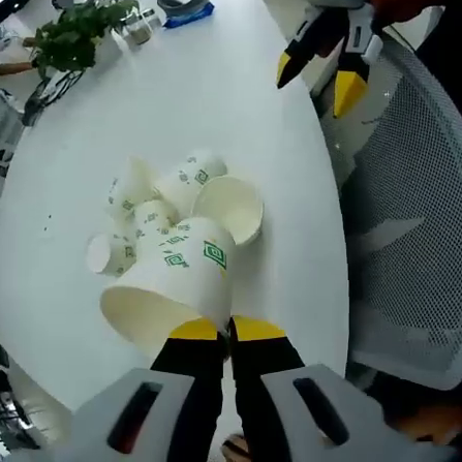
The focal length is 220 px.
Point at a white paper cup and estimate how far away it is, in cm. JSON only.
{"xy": [228, 201], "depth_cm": 22.7}
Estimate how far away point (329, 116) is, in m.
0.324
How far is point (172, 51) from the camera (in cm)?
46.6
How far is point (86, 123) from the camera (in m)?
0.472
